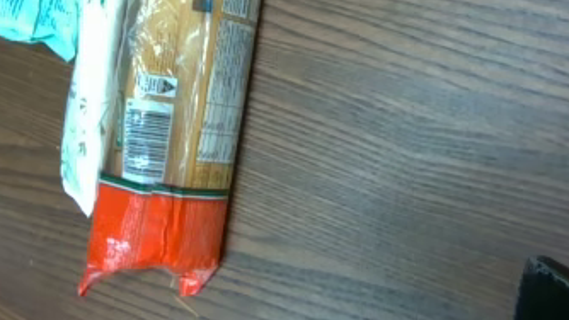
**Question:** Which way should the barcode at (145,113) slide to get farther from the centre of the photo, right or left?
**Answer:** Left.

**Question:** Measuring the barcode's sideways offset from the gripper along the camera's right-to-left axis, is it positive or negative?
**Answer:** Positive.

